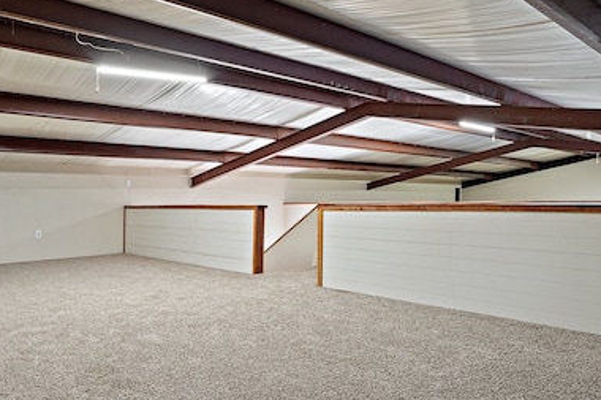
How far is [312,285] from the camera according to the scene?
535 centimetres

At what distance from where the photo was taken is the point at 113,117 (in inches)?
203

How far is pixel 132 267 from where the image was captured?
644cm

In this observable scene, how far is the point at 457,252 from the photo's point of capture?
4.48 metres

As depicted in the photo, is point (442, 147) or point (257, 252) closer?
point (257, 252)

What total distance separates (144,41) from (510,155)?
34.4 ft

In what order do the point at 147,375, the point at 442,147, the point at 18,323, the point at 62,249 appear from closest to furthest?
the point at 147,375, the point at 18,323, the point at 62,249, the point at 442,147

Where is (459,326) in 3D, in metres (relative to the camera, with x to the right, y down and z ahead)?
(1.14, 0.93, 3.87)

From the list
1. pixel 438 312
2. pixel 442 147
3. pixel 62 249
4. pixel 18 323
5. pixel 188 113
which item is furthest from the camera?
pixel 442 147

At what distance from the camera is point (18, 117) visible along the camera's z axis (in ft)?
16.8

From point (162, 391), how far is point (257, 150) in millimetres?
5391

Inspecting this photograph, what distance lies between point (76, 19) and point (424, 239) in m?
3.38

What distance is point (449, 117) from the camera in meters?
4.95

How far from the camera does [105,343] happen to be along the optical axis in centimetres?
309

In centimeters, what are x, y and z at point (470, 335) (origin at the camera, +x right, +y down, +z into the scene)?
(114, 93, 361)

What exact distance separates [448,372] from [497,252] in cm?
170

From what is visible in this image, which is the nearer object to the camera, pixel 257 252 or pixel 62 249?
pixel 257 252

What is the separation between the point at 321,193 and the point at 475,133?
13.5 feet

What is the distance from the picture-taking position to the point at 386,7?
3002 mm

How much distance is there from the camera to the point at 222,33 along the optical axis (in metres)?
3.48

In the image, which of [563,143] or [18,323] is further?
[563,143]

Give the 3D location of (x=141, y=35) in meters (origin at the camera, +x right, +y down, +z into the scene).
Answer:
(-1.06, -1.10, 3.20)

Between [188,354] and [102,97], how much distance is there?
118 inches
